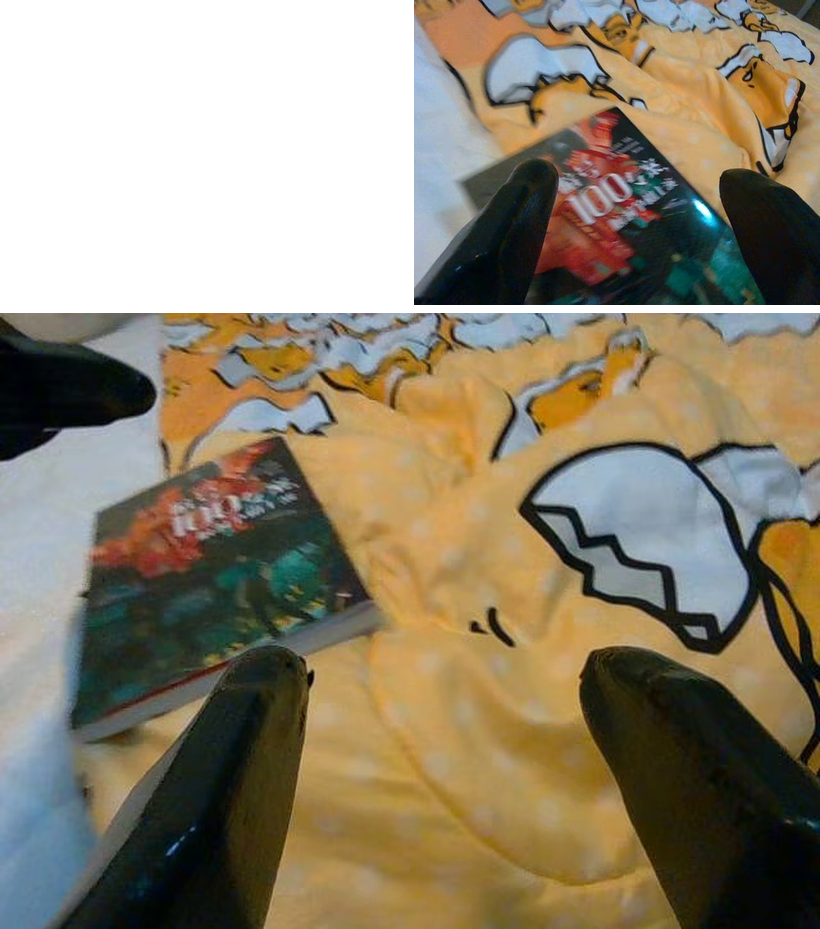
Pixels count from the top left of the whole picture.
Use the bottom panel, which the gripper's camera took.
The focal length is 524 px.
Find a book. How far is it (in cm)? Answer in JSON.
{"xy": [206, 597], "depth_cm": 26.7}
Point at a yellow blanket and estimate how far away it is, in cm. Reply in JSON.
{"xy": [538, 699], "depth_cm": 21.8}
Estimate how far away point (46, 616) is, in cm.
32.5
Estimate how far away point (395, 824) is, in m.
0.201
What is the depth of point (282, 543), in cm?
28.4
